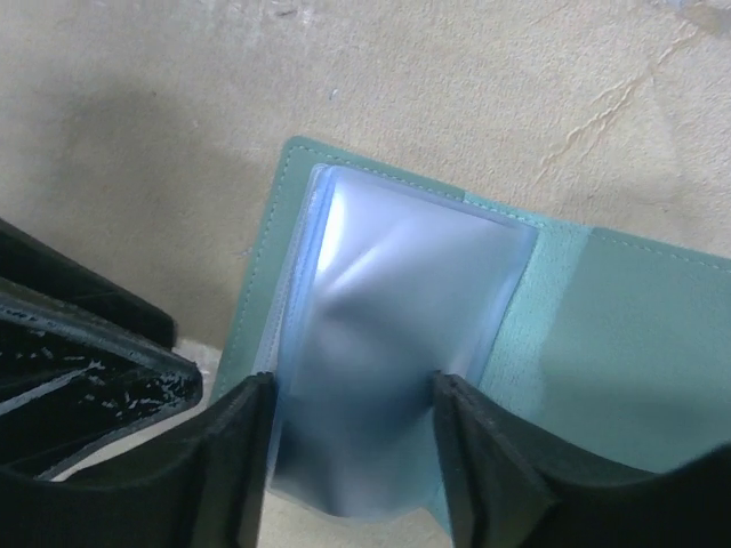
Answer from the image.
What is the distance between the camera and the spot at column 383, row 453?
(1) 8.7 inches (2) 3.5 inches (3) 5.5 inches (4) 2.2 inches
3
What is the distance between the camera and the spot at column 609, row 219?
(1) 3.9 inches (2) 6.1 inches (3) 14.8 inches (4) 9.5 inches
2
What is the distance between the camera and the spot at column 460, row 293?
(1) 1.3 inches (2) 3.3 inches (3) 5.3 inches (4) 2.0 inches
3
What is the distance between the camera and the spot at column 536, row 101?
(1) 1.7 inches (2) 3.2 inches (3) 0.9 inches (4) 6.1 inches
4
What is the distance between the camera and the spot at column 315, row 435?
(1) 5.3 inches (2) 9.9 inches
1
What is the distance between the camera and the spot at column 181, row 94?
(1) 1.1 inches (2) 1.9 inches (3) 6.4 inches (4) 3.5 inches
3
